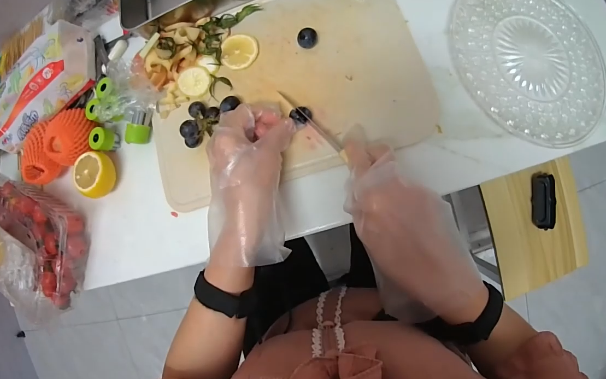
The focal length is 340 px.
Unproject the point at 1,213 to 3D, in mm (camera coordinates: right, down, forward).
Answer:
(-436, 27, 341)

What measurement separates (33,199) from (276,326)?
395 mm

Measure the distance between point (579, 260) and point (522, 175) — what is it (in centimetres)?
24.9

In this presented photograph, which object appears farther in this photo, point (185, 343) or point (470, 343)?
point (185, 343)

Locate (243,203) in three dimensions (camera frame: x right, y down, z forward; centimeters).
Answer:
(-5.4, 1.2, 30.1)

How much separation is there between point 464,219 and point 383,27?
0.75 metres

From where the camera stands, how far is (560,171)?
0.56m

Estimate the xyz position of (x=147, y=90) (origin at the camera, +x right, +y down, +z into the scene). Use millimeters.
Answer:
(-190, -123, 370)

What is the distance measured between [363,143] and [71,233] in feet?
1.33

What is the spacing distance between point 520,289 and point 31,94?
36.36 inches

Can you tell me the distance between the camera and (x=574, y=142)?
298 mm

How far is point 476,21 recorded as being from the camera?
1.087 ft

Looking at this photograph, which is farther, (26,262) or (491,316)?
(26,262)

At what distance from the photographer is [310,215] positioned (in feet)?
1.20

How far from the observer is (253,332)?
433 mm

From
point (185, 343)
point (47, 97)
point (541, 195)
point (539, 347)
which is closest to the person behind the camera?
point (539, 347)

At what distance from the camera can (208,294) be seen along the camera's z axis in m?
0.31

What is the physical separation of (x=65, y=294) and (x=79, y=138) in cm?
22.4

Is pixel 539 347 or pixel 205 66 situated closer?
pixel 539 347

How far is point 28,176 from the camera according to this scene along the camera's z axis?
369 millimetres

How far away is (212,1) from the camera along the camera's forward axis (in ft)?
1.25

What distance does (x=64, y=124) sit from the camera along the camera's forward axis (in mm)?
352

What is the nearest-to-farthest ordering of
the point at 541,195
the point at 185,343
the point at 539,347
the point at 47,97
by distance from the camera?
the point at 539,347
the point at 185,343
the point at 47,97
the point at 541,195
